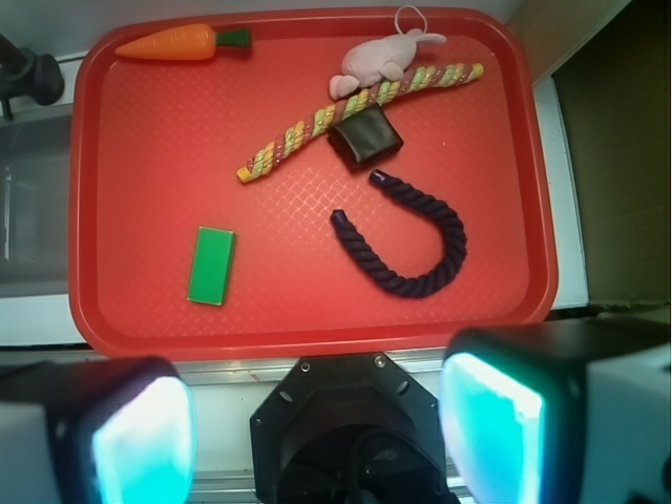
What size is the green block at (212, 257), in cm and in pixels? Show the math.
Physical size ≈ 5.9 cm
Opposite edges: (205, 302), (217, 230)
Size in the image = √((217 - 205)² + (302 - 230)²) = 73 px
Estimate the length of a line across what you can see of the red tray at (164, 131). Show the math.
Physical size ≈ 40.8 cm
Opposite edges: (71, 196), (543, 169)
Size in the image = √((543 - 71)² + (196 - 169)²) = 473 px
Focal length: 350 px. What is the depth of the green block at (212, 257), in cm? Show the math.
Distance = focal length × physical size / size in the image = 350 × 5.9 / 73 = 28.3 cm
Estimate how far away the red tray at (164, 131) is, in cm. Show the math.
Distance = focal length × physical size / size in the image = 350 × 40.8 / 473 = 30.2 cm
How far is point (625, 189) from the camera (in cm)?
25.5
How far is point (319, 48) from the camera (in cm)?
31.1
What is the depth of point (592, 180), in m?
0.289
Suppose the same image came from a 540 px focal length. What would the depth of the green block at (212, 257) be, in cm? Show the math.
Distance = focal length × physical size / size in the image = 540 × 5.9 / 73 = 43.6 cm
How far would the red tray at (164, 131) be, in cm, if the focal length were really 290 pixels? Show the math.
Distance = focal length × physical size / size in the image = 290 × 40.8 / 473 = 25.0 cm
